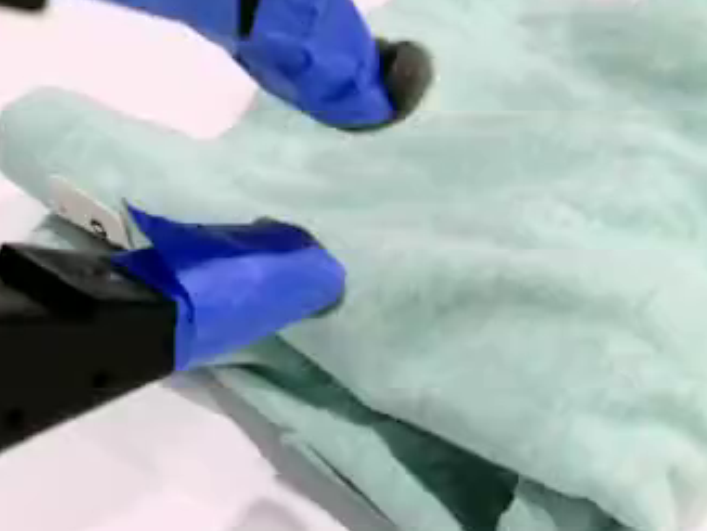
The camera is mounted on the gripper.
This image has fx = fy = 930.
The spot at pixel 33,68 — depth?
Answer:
about 275mm
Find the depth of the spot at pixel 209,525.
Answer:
about 145mm
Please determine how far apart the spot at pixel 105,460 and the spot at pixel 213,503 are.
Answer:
about 22mm
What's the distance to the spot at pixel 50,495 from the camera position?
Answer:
about 152mm
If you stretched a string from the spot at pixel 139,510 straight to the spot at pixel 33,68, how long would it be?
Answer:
about 172mm
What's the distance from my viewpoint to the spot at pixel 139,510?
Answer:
about 149mm
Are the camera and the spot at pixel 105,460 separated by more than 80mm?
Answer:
yes
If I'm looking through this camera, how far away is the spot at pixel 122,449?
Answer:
about 159mm
